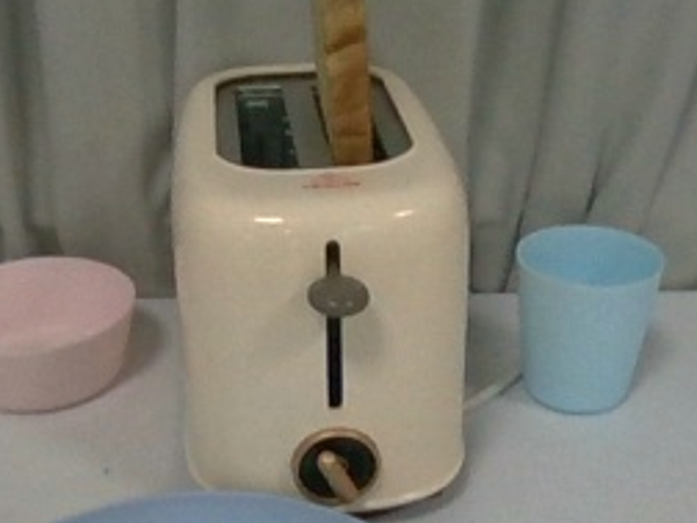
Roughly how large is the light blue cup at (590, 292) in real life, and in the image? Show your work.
True size ≈ 10.4 cm
Edges: (590, 225), (590, 410)
Apparent size = 410 − 225 = 185 px
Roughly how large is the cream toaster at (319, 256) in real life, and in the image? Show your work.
True size ≈ 19.6 cm
Edges: (319, 106), (319, 502)
Apparent size = 502 − 106 = 396 px
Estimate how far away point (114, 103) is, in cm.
63.1
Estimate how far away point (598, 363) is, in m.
0.579
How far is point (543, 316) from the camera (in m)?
0.578
